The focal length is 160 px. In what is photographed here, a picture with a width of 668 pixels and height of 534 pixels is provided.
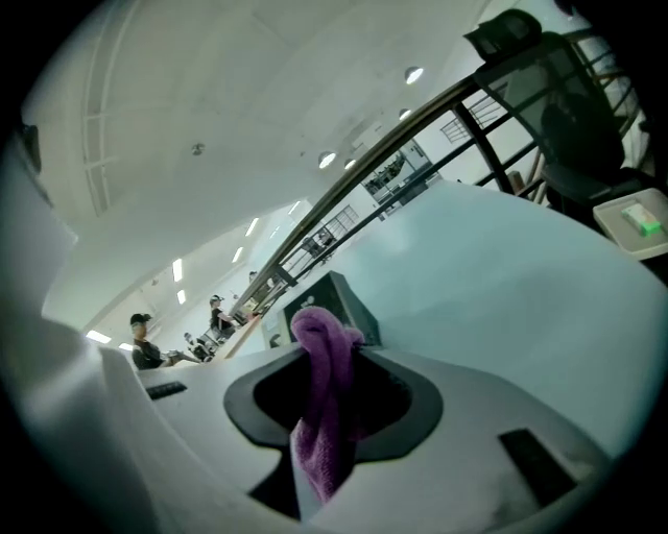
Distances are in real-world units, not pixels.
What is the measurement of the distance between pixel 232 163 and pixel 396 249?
3.962 meters

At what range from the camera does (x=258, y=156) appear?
315.3 cm

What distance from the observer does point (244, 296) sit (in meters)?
1.627

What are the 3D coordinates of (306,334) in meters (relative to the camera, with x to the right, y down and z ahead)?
(-0.019, 0.044, 0.092)

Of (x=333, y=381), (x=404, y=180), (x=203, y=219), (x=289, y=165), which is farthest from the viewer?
(x=404, y=180)

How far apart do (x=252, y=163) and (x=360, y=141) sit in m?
4.249

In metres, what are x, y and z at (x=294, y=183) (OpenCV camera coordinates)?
(-1.320, -2.562, 4.581)

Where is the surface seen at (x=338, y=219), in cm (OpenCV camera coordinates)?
(8.9, -188.0, 652.1)

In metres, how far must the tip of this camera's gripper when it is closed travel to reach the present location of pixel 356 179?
0.751

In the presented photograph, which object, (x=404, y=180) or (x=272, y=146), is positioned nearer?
(x=272, y=146)

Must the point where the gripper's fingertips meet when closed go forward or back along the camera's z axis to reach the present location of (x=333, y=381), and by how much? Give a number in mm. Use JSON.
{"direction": "back", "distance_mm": 21}

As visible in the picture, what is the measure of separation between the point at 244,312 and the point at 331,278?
251.4 centimetres

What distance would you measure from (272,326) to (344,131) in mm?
6323

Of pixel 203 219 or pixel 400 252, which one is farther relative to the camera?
pixel 203 219

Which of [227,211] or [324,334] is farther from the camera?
[227,211]

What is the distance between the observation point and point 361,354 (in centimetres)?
8.6

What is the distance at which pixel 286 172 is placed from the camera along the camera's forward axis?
13.832 feet

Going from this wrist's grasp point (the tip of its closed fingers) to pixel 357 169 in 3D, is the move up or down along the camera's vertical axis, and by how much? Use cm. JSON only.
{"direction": "up", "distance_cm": 49.3}

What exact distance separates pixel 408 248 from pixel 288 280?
103.5cm

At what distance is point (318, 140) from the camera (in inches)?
161.90

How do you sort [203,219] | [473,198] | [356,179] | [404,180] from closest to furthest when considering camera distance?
[473,198]
[356,179]
[203,219]
[404,180]

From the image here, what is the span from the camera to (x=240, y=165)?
112.69 inches

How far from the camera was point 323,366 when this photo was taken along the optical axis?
0.086 metres

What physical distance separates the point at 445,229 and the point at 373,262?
0.643ft

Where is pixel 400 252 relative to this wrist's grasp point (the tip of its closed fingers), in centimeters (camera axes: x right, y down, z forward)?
(15.0, -7.8, 23.3)

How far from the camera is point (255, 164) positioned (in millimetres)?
3222

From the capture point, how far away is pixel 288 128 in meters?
3.067
